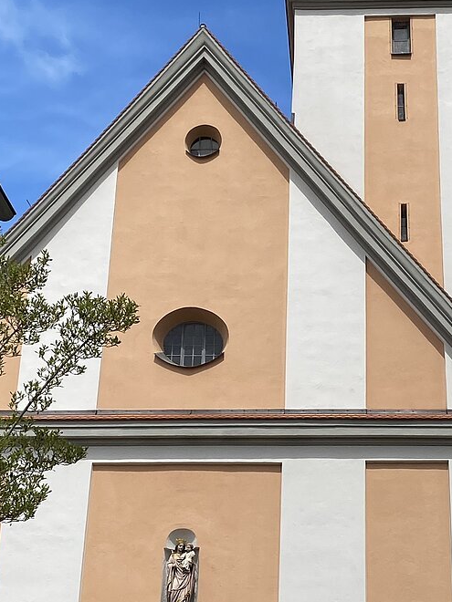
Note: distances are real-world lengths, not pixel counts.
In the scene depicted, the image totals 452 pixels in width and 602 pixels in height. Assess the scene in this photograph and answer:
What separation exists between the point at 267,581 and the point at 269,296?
522 cm

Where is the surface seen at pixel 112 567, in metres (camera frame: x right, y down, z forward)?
(-1.90, 4.50, 22.47)

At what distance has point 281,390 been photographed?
23.4 m

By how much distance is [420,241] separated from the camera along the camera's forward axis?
28403 millimetres

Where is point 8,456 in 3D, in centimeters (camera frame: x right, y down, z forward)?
(-174, 125, 1078)

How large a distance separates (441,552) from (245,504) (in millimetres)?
3416

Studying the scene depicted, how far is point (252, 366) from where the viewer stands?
23.7 meters

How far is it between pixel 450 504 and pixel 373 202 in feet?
29.2

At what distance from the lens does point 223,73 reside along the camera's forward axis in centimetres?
2624

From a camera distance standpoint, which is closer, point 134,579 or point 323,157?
point 134,579

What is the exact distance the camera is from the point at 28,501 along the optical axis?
34.5 ft

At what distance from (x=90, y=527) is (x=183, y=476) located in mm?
1781

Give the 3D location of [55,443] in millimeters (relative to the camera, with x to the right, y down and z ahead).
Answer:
(-1421, 1194, 11184)

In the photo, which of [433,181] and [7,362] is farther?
[433,181]

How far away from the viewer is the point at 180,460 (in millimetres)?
23058

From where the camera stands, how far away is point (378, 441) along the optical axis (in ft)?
74.3

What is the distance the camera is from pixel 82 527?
22775mm

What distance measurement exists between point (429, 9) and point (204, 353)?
1161 cm

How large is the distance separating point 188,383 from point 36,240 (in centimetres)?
423

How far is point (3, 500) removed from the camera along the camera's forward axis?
1043 centimetres

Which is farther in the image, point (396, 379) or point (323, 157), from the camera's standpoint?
point (323, 157)
